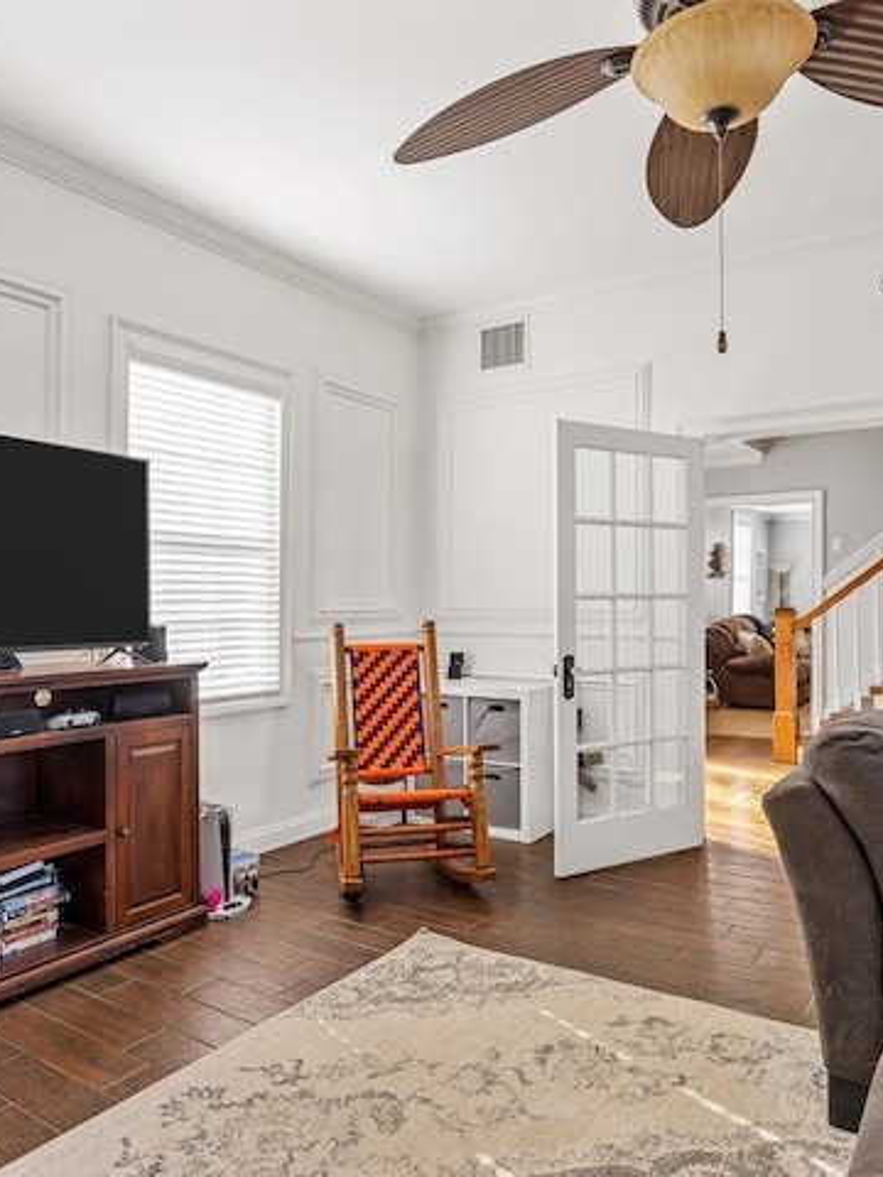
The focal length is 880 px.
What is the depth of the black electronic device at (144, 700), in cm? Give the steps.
Edges: (103, 713), (176, 705)
True size ≈ 25.5 cm
Size in pixels = √((176 − 103)² + (713 − 705)²) = 73 px
Depth = focal length × true size ÷ size in pixels = 880 × 25.5 ÷ 73 = 307.4 cm
